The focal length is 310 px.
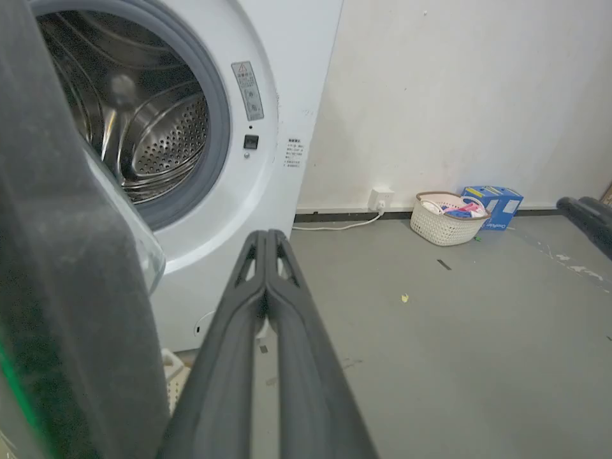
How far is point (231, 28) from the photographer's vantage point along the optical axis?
1.225ft

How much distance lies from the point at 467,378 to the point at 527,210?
1331 mm

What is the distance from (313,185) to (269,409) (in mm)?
777

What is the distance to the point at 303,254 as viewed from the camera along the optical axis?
1.079 m

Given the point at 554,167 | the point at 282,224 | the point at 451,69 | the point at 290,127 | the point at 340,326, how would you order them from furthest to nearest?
the point at 554,167 > the point at 451,69 > the point at 340,326 > the point at 282,224 > the point at 290,127

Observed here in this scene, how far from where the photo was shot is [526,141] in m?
1.451

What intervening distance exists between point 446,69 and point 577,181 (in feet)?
3.864

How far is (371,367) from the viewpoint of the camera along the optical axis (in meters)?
0.751

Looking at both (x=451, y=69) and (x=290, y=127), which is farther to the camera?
(x=451, y=69)

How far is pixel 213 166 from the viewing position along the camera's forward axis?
0.464 meters

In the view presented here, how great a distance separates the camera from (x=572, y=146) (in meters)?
1.570

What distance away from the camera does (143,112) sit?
2.247ft

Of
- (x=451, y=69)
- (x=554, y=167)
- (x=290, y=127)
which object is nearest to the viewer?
(x=290, y=127)

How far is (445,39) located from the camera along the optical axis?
1060 millimetres

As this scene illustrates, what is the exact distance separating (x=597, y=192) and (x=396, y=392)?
6.385 ft

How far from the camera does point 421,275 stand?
1.127 meters

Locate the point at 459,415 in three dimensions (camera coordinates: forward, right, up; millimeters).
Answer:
(694, 328, -400)

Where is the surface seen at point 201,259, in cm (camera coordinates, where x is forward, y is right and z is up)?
(52.2, -18.0, -5.3)

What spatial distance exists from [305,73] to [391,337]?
0.689 m

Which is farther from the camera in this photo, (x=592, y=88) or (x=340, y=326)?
(x=592, y=88)

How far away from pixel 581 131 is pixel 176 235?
6.213 feet

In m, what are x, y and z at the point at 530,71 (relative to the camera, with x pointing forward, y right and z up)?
(1.250, 0.877, 0.618)

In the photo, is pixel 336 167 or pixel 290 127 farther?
pixel 336 167
